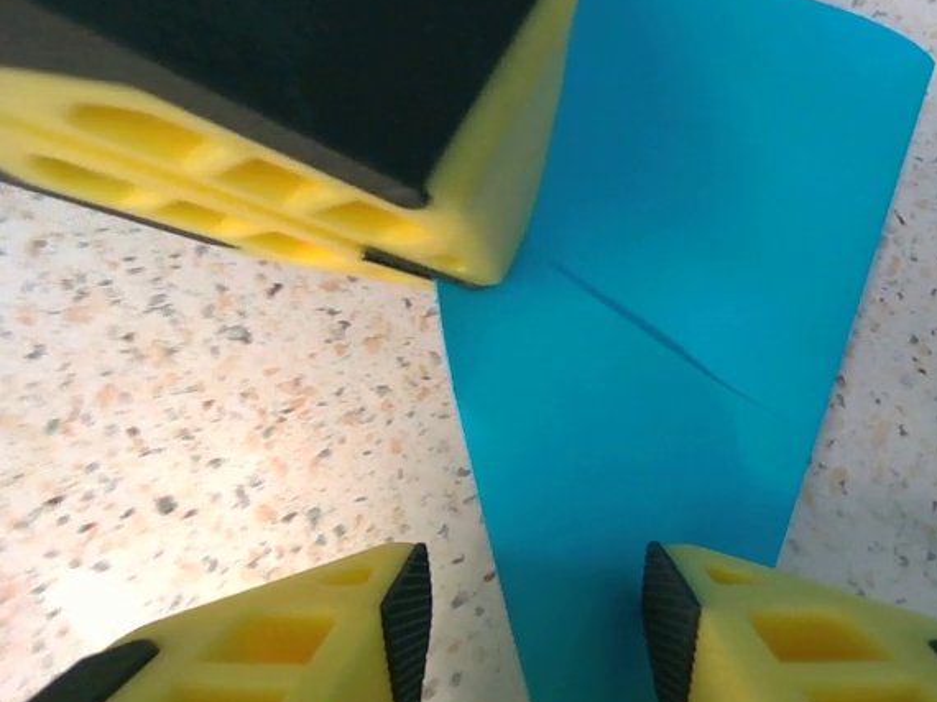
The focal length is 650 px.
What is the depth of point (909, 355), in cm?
13.0
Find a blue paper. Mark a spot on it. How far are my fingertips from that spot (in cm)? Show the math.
Where the fingertips would meet: pixel (538, 576), depth: about 9.3 cm
Blue paper: pixel (645, 372), depth: about 13.0 cm
Forward = object depth - fingertip depth = 13.0 - 9.3 = 3.7 cm
Right of the fingertips: about 2.2 cm
Down from the fingertips: about -2.7 cm
Total distance = sqrt(forward^2 + right^2 + down^2) = sqrt(3.7^2 + 2.2^2 + (-2.7)^2) = 5.1 cm
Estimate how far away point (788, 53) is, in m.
0.147
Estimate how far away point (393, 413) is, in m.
0.130
